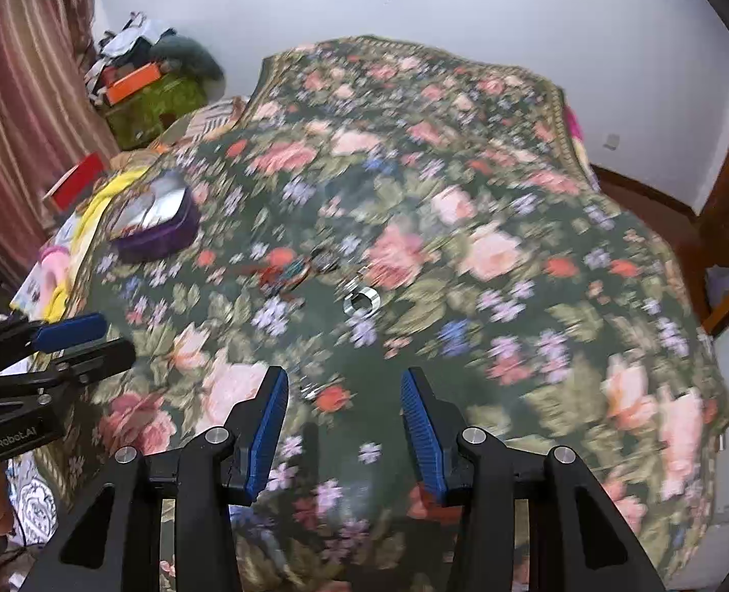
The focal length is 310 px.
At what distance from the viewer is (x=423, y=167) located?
0.836 ft

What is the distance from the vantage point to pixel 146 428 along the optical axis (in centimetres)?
14.4

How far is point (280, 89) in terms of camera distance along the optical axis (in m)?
0.540

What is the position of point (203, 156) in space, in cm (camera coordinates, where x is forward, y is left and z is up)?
(33.2, 20.1, 17.8)

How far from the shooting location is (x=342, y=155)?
0.281 metres

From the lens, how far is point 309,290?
8.52 inches

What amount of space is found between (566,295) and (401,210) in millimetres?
144

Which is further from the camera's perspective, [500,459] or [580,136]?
[580,136]

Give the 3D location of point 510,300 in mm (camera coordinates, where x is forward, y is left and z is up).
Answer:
(155, -78, -2)

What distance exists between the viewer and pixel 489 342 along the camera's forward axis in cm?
13.9

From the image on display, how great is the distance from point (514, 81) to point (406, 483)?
81.9cm

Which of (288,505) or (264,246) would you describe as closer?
(288,505)

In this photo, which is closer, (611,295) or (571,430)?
(571,430)

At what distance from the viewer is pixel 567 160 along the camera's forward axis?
0.504 metres

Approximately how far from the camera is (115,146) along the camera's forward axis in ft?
3.977

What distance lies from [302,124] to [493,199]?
0.751 ft

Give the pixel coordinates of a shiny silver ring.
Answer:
(361,301)

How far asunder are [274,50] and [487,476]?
5.781ft
